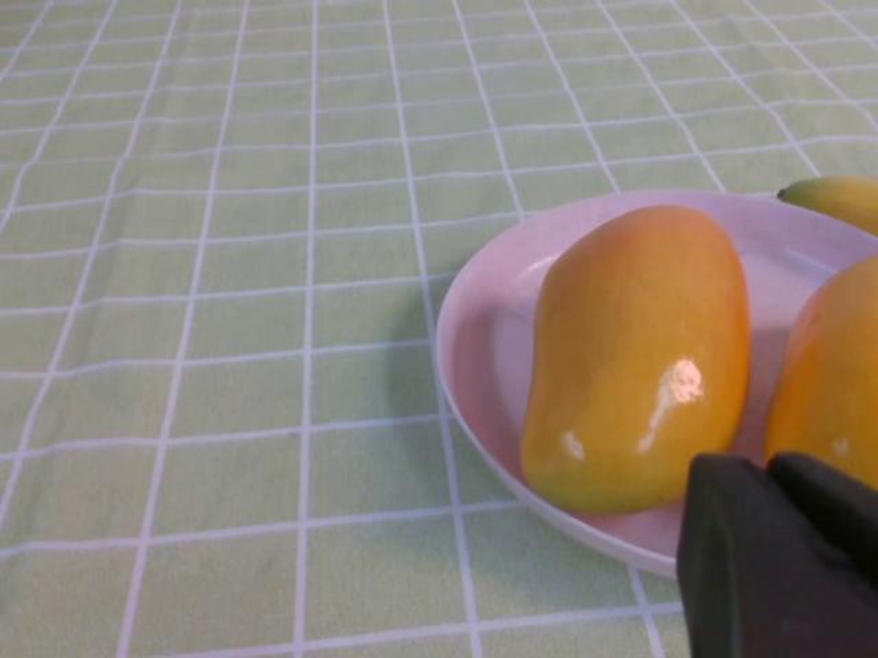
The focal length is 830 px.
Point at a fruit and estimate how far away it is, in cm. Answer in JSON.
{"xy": [641, 329], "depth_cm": 23.5}
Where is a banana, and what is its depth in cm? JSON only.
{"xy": [843, 198], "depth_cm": 33.6}
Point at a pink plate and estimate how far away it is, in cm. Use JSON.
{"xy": [790, 247], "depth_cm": 34.1}
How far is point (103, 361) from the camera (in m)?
0.32
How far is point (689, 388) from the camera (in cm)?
22.7
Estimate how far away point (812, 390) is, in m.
0.23
